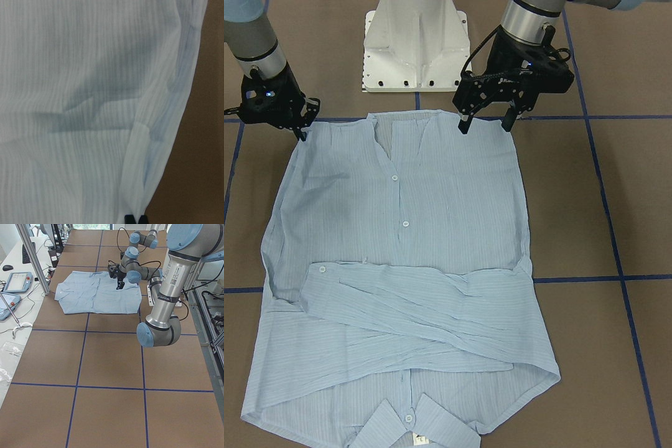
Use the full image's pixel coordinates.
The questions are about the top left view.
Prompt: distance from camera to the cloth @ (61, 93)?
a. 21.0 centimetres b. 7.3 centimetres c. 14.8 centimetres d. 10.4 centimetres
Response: a.

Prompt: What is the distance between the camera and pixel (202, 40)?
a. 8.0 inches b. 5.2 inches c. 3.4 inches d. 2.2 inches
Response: a.

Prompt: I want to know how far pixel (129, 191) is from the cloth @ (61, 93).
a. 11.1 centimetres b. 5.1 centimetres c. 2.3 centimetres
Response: a.

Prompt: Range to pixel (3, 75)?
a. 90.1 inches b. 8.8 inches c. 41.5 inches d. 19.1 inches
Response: b.

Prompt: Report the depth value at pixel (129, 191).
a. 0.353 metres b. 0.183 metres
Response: b.

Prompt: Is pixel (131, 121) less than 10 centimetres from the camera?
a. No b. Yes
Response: a.

